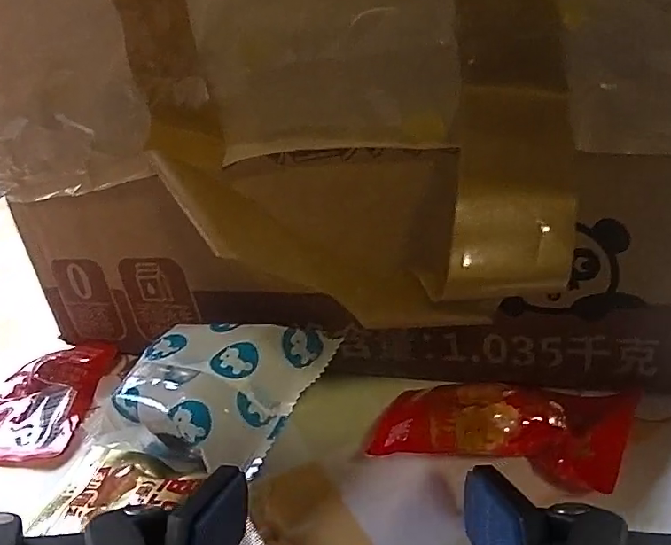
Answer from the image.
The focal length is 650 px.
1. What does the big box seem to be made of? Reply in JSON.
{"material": "cardboard"}
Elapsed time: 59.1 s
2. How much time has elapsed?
59.1 s have elapsed.
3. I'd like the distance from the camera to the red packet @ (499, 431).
19.2cm
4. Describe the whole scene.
A brown cardboard box with loose tape and a printed panda stands on a pale surface. In front of it lie several small wrapped packets, including red ones, a white one with blue spots and a gold and red one. Two dark gripper tips show at the bottom edge.
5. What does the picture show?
It shows small wrapped packets lying in front of a taped brown cardboard box, seen from a gripper's camera.
